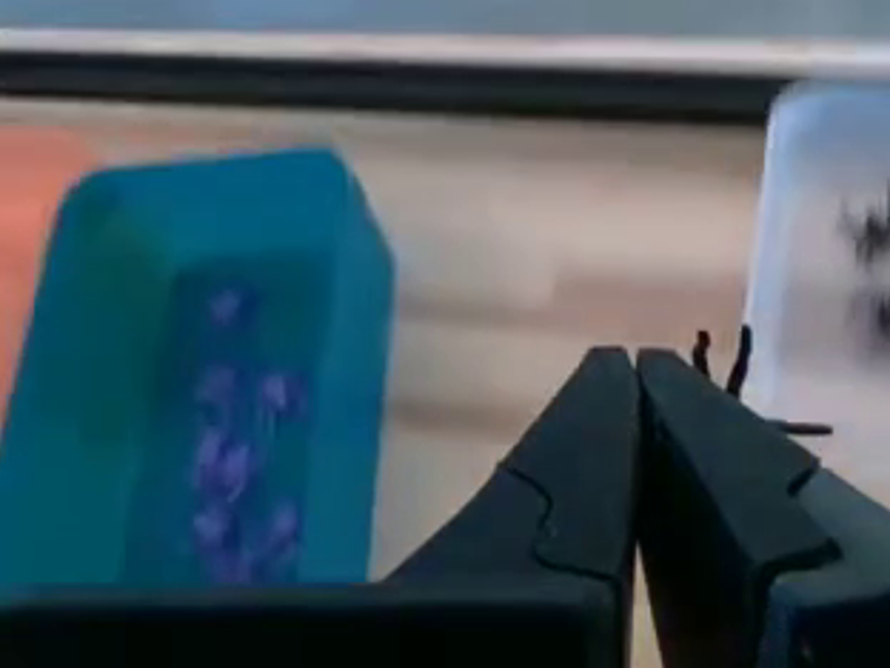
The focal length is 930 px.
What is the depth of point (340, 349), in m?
0.327
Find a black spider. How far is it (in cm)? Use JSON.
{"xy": [874, 229], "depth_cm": 35.5}
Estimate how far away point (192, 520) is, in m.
0.365
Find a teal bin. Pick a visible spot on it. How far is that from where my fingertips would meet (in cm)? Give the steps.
Where the fingertips would meet: at (643, 385), depth ≈ 10.9 cm
Teal bin: at (183, 466), depth ≈ 37.5 cm
Forward = object depth - fingertip depth = 37.5 - 10.9 = 26.6 cm
Right of the fingertips ≈ -16.1 cm
Down from the fingertips ≈ 7.9 cm
Straight-line distance = sqrt(forward^2 + right^2 + down^2) = sqrt(26.6^2 + (-16.1)^2 + 7.9^2) = 32.1 cm
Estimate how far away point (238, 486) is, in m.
0.366
